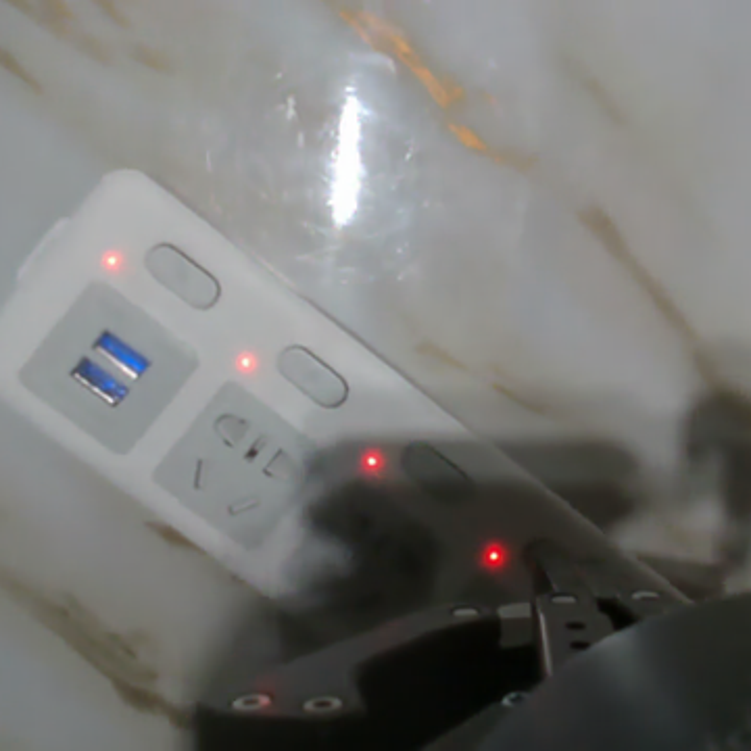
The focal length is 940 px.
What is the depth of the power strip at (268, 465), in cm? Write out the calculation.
Actual size ≈ 6.8 cm
Edge pixels: (205, 548), (362, 345)
Apparent size = √((362 - 205)² + (548 - 345)²) = 257 px
Depth = focal length × actual size / apparent size = 940 × 6.8 / 257 = 24.9 cm
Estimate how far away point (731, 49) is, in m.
0.280
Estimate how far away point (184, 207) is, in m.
0.245
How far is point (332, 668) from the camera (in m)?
0.120
